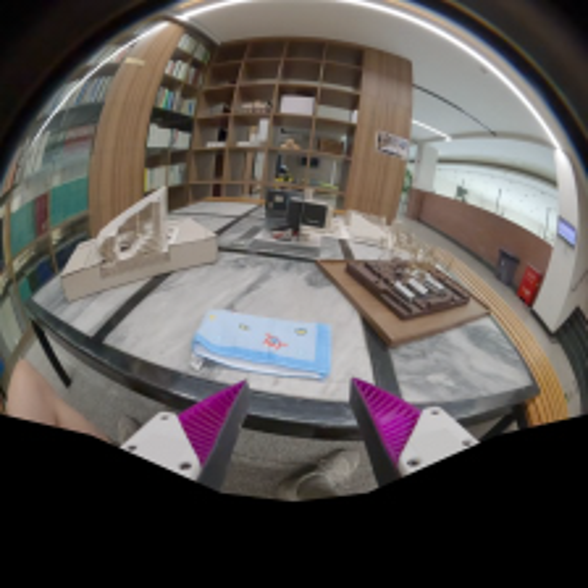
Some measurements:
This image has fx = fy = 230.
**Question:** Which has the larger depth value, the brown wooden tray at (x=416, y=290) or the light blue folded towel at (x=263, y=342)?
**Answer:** the brown wooden tray

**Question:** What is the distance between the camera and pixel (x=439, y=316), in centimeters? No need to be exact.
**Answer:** 58 cm

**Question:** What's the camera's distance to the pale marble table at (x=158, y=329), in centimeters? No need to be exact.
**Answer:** 41 cm

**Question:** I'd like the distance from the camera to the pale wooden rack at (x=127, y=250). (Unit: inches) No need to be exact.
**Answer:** 22 in

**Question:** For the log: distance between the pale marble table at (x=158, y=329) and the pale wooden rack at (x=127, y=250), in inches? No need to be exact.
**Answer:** 13 in

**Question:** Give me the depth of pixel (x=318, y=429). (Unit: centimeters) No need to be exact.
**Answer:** 30 cm

